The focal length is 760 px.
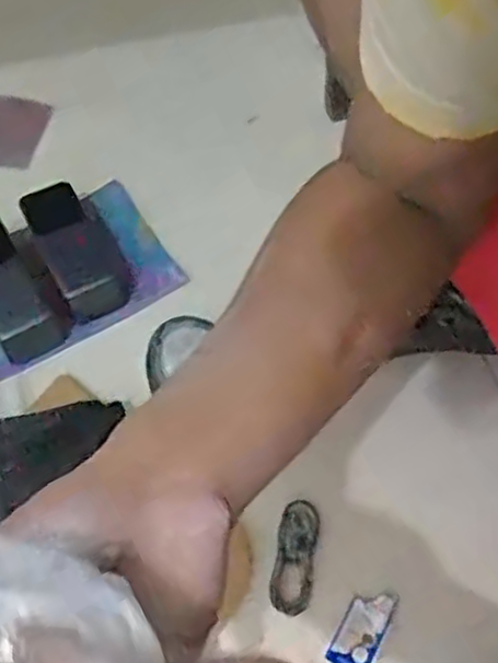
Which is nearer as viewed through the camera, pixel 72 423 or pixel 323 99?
pixel 72 423

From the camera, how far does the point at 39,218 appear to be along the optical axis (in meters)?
0.749

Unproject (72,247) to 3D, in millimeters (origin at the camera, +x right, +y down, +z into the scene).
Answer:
(-171, -81, 740)

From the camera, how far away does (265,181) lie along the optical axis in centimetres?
86.7

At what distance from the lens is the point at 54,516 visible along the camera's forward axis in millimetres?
269

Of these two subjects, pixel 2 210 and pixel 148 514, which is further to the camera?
pixel 2 210

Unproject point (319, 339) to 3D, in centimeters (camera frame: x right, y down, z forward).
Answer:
(3.3, 0.4, 35.5)

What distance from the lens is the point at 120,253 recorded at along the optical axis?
2.482ft

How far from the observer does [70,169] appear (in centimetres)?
85.1

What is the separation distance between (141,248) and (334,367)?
43.7 cm

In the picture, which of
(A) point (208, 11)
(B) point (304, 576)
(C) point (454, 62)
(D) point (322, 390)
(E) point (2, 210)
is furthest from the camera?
(A) point (208, 11)

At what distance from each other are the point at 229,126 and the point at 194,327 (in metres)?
0.359

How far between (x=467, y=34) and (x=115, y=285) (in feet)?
1.623

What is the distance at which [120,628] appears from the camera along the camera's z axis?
0.771 feet

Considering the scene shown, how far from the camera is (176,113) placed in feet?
2.895

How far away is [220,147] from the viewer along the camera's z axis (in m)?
0.873

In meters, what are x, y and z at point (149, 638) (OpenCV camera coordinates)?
(-0.031, 0.095, 0.235)

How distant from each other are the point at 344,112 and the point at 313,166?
0.069m

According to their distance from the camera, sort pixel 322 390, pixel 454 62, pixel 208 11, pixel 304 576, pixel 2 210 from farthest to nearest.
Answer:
pixel 208 11
pixel 2 210
pixel 304 576
pixel 322 390
pixel 454 62

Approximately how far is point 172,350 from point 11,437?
15.4 cm

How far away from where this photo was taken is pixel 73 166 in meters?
0.853
